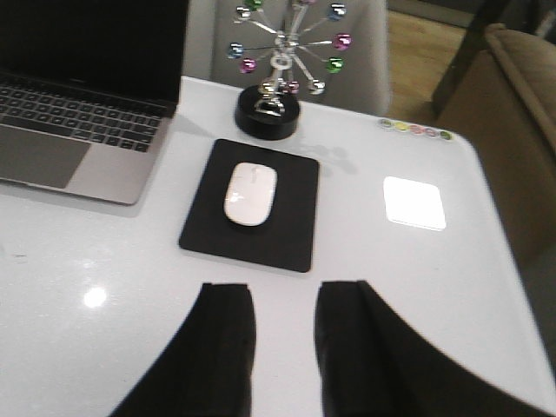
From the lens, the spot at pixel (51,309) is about 42 centimeters away.
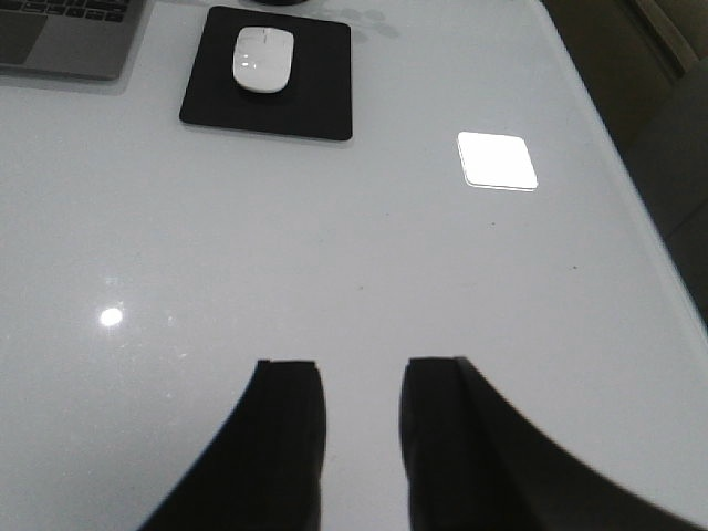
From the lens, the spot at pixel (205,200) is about 46 centimeters away.
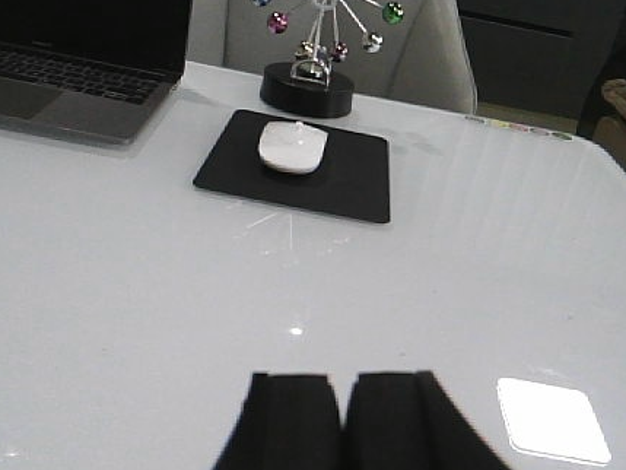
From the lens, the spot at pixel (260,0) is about 77 centimeters away.
